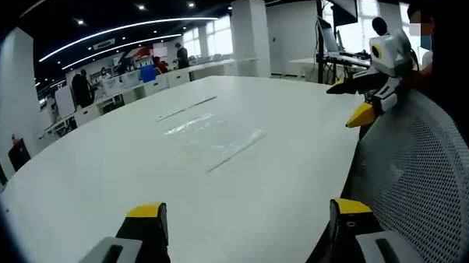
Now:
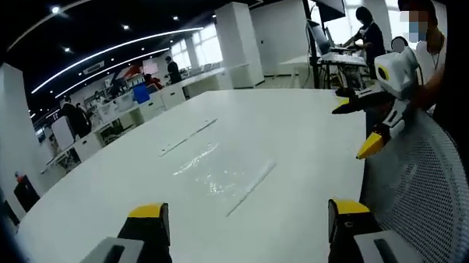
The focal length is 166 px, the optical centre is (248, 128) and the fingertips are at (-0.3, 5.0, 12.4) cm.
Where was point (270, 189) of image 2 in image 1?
[256, 154]
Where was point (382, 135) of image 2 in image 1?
[373, 104]
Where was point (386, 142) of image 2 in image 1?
[378, 115]
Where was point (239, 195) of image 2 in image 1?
[225, 155]
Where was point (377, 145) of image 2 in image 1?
[368, 115]
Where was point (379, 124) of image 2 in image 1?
[370, 96]
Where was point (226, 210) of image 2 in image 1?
[209, 167]
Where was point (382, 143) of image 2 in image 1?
[374, 115]
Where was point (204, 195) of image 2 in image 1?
[190, 154]
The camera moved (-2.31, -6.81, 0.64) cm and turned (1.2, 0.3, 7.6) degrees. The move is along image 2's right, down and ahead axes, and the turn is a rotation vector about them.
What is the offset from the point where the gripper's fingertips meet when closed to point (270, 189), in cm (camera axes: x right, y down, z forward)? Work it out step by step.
Same point in image 1: (256, 154)
Lens distortion: too large to triangulate
Depth by eye ≈ 31.2 cm
Right of the camera ≈ 4.5 cm
Down from the camera ≈ 12.2 cm
Offset = (right, down, depth) - fingertips = (4.5, 12.2, 31.2) - (-0.3, 5.0, 12.4) = (4.8, 7.2, 18.8) cm
Would closing now pinch that exact spot? no
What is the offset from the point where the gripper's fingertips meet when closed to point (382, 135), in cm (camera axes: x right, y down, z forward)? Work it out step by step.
Same point in image 1: (373, 104)
Lens distortion: too large to triangulate
Depth by eye ≈ 18.9 cm
Right of the camera ≈ 20.2 cm
Down from the camera ≈ 1.0 cm
Offset = (right, down, depth) - fingertips = (20.2, 1.0, 18.9) - (-0.3, 5.0, 12.4) = (20.5, -4.0, 6.5) cm
Would closing now pinch that exact spot? no
